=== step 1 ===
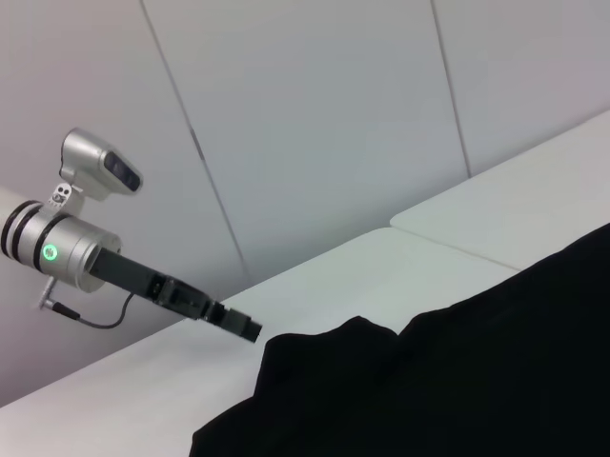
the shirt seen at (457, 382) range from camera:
0.477 m.
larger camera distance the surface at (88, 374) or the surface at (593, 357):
The surface at (88, 374).
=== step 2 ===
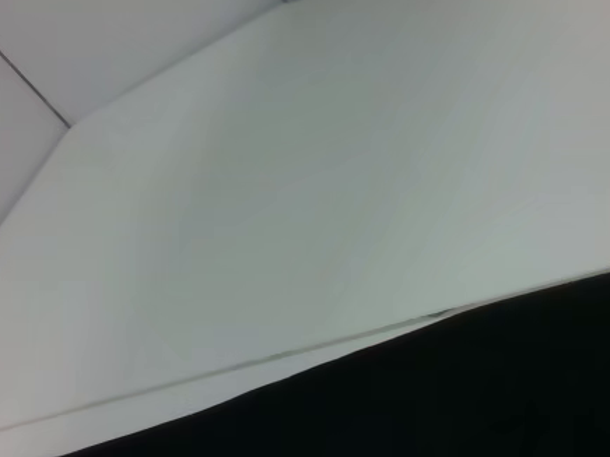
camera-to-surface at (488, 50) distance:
0.624 m.
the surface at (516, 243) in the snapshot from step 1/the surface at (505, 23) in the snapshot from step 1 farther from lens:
The surface at (505, 23) in the snapshot from step 1.
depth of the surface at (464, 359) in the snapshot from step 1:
0.502 m.
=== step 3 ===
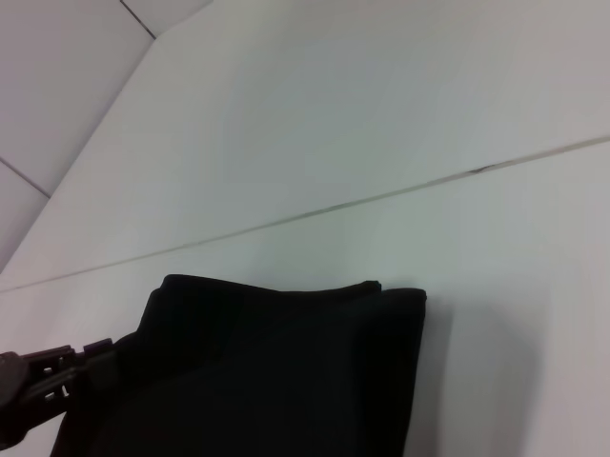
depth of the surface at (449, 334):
0.307 m.
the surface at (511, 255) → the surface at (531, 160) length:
0.070 m.
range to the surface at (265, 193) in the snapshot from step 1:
0.834 m.
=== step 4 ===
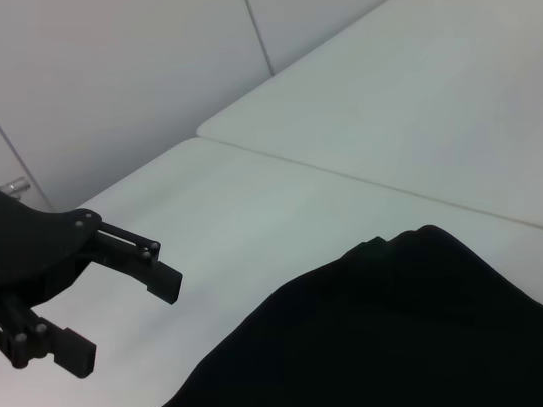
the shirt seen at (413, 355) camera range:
0.406 m.
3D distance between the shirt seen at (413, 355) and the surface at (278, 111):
0.501 m.
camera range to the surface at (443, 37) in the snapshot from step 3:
0.494 m.
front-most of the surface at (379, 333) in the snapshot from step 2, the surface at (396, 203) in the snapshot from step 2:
The surface at (379, 333) in the snapshot from step 2.
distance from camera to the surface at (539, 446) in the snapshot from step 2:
0.347 m.
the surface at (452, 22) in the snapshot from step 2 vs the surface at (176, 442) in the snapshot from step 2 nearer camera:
The surface at (176, 442) in the snapshot from step 2.
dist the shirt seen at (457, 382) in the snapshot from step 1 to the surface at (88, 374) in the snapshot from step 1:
0.468 m.
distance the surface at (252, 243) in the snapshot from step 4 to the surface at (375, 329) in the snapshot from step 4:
0.193 m.
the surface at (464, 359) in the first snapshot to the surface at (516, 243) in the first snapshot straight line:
0.222 m.
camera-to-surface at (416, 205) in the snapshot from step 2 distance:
0.537 m.
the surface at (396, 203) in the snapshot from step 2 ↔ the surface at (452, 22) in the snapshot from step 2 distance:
0.215 m.
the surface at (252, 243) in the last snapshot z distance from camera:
0.594 m.
